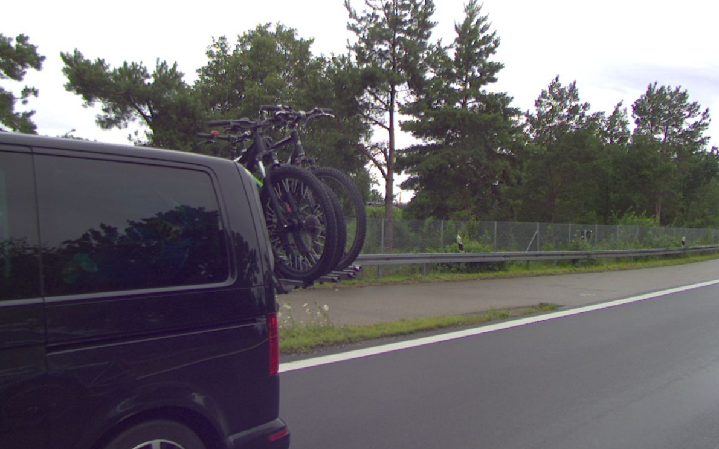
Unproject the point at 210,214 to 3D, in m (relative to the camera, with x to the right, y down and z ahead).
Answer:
(-0.69, -0.05, 2.70)

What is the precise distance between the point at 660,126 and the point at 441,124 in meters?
28.2

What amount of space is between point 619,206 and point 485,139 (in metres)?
18.6

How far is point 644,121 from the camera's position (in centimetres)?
4839

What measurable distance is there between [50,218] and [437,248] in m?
19.2

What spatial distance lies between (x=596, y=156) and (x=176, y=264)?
1417 inches

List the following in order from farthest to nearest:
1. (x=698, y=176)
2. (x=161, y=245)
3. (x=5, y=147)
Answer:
(x=698, y=176) → (x=161, y=245) → (x=5, y=147)

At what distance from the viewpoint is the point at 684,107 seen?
1923 inches

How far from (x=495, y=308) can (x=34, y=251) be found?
10.8 metres

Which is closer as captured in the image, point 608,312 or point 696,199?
point 608,312

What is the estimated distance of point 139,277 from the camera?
244cm

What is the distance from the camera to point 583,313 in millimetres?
11728

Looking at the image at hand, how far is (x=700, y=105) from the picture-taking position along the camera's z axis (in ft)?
157

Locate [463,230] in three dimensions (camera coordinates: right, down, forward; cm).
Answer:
(368, 20, 2216)

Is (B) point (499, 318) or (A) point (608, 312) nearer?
(B) point (499, 318)

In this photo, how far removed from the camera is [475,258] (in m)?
20.6

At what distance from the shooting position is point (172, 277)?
8.58ft

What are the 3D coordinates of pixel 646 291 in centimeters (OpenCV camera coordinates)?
(717, 164, 1610)

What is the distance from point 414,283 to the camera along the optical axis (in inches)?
678

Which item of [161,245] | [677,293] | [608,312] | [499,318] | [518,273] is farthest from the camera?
[518,273]

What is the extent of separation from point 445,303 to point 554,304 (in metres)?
2.31

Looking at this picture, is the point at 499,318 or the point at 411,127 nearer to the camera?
the point at 499,318

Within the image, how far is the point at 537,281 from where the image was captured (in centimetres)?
1869
